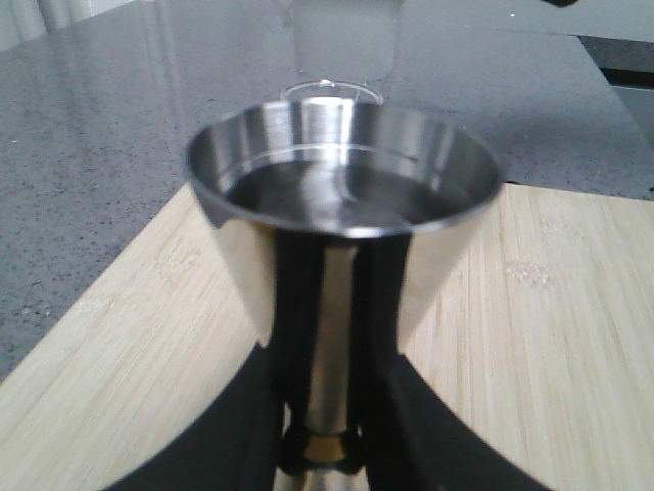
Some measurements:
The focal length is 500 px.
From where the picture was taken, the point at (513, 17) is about seven hundred thirty-four millimetres away.
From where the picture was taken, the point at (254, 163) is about ninety-four millimetres away.
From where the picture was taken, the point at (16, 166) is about three hundred forty-two millimetres away.
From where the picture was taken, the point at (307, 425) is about ninety-seven millimetres away.
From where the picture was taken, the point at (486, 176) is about seventy-nine millimetres away.
